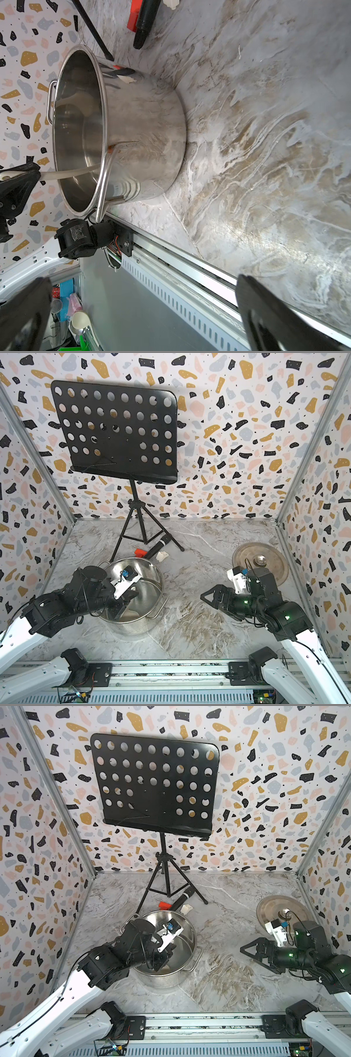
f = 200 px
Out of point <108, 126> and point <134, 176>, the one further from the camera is point <134, 176>.
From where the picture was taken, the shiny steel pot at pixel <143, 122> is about 28 centimeters away.
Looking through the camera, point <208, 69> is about 33 centimeters away.
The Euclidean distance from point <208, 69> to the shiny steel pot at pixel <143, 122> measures 14 centimeters.
